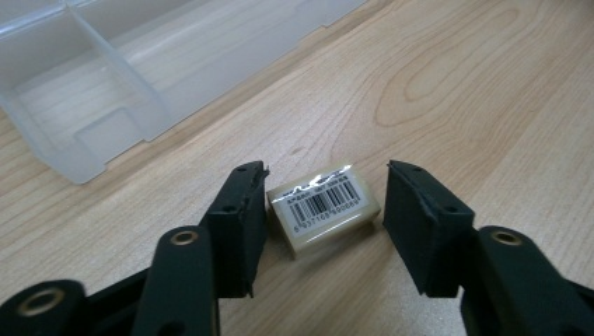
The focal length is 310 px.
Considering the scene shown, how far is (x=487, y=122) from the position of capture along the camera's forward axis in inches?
5.33

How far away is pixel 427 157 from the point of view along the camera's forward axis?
0.412ft

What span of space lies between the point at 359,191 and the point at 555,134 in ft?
0.339

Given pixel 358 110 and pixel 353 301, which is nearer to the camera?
pixel 353 301

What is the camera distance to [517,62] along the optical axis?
0.155 metres

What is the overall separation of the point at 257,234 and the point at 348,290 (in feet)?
0.130

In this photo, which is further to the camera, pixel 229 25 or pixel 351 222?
pixel 229 25

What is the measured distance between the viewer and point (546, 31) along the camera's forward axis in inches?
6.61

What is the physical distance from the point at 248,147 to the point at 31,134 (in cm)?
9.0

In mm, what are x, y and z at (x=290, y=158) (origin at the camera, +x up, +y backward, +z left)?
(4, -123, 3)

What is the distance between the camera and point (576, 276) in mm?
104

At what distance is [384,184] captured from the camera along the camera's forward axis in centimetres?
11.9

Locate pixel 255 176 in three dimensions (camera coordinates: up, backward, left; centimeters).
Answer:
(-0.2, -8.6, 1.2)

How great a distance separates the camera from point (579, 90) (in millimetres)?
146

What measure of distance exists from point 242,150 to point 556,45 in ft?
0.578

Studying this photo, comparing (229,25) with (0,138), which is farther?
(229,25)

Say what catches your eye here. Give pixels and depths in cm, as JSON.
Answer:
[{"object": "small cream barcode-labelled eraser block", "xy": [323, 209], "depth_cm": 10.1}]

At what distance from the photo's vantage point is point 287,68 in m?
0.148
